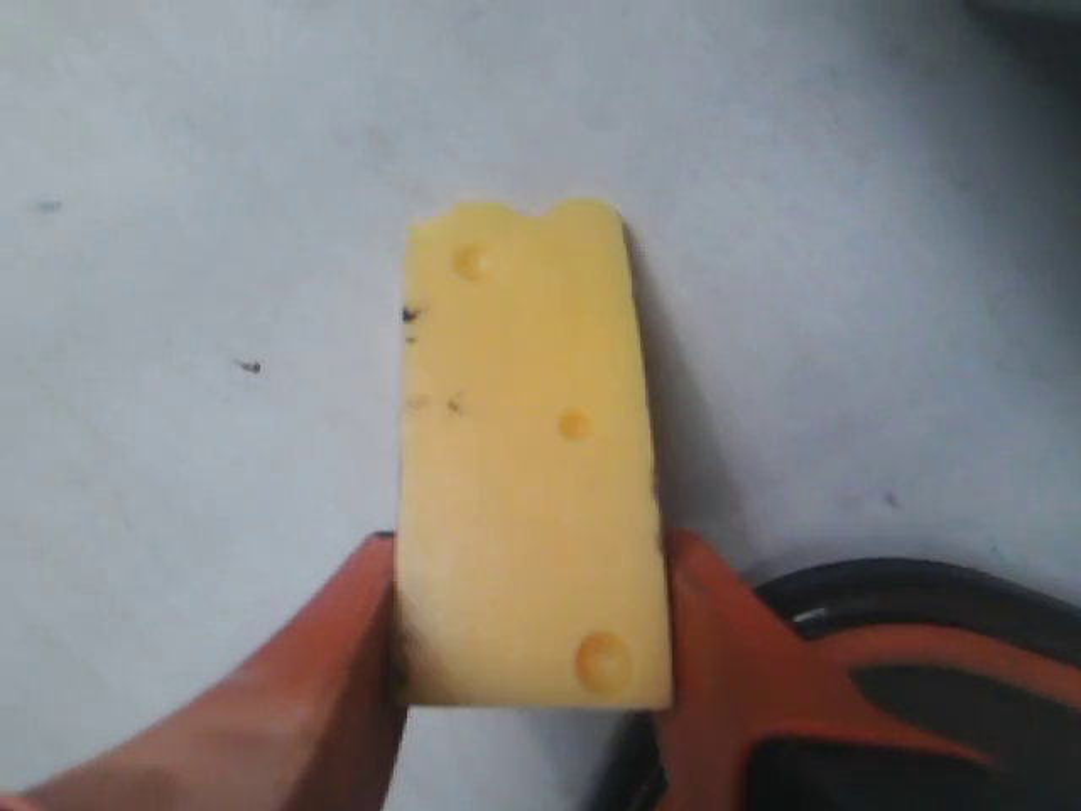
Prompt: How long is the cheese seen at (531, 573) in actual size?
Response: 6.3 centimetres

